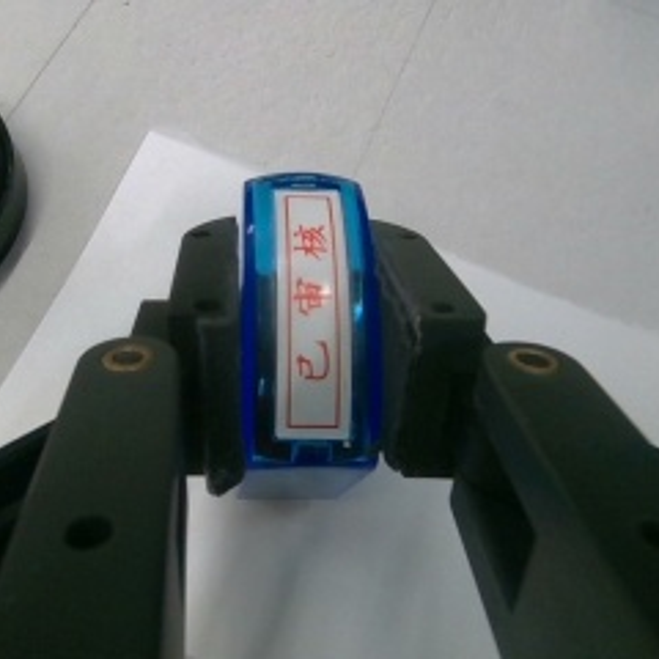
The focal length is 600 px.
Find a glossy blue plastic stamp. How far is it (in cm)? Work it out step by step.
Position in the image: (311, 377)
Endpoints: (242, 334), (376, 336)
Size in the image = √((376 - 242)² + (336 - 334)²) = 134 px
Actual size ≈ 2.0 cm
Distance = focal length · actual size / size in the image = 600 · 2.0 / 134 = 9.0 cm
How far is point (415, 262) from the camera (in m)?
0.097
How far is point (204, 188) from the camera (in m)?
0.153
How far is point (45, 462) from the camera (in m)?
0.061
